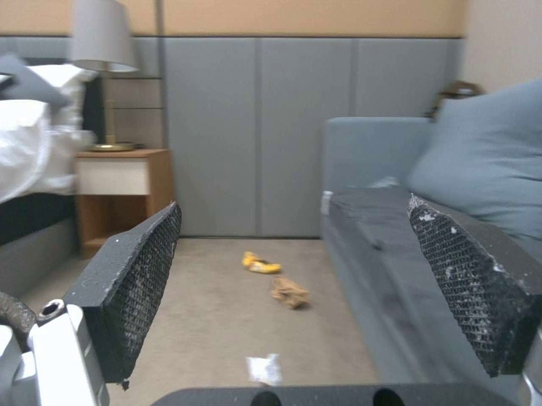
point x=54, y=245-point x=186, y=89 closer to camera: point x=54, y=245
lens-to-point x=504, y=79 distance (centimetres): 101
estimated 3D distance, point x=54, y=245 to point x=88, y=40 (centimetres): 72
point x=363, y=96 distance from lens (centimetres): 139
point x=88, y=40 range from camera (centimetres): 127
